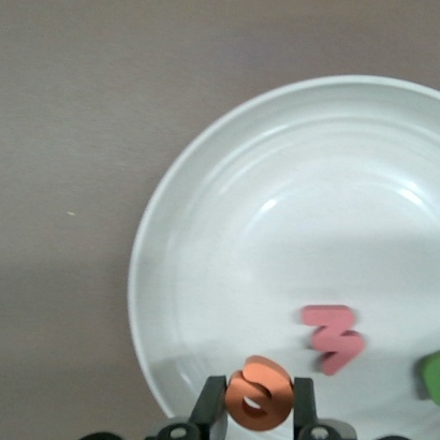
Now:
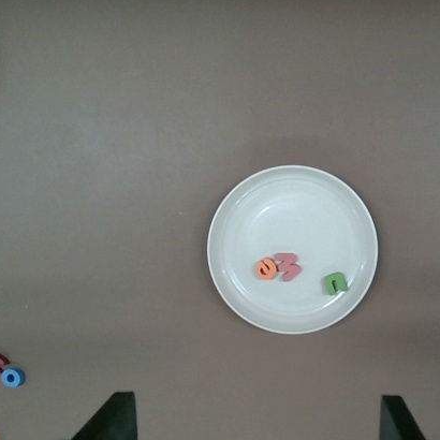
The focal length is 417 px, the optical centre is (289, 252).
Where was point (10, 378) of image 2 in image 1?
out of view
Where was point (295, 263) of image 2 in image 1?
[352, 330]
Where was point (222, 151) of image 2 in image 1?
[166, 61]
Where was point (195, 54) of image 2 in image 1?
out of view
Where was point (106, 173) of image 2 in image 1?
out of view
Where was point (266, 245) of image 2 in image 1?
[281, 288]
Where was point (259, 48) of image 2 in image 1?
out of view
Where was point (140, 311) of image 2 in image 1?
out of view
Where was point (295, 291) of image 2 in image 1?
[352, 393]
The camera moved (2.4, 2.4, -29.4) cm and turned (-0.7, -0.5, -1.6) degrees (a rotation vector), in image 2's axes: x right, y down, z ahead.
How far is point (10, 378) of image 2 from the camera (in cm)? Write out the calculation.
Same point in image 1: out of view, so can't triangulate
Depth: about 54.4 cm
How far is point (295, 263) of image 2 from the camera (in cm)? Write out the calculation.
Same point in image 1: (352, 330)
Lens distortion: small
Without the rotation = (352, 330) rotated by (0.7, 0.5, 1.6) degrees = (353, 327)
Shift in y = 327 - 263 = 64 px
Pixels from centre = 327 - 252 = 75 px
Depth = (focal length * move down - pixels from centre * move ahead) / shift = (417 * 2.4 - 75 * (-29.4)) / 64 = (1000.8 - (-2205)) / 64 = 3205.8 / 64 = 50.1 cm
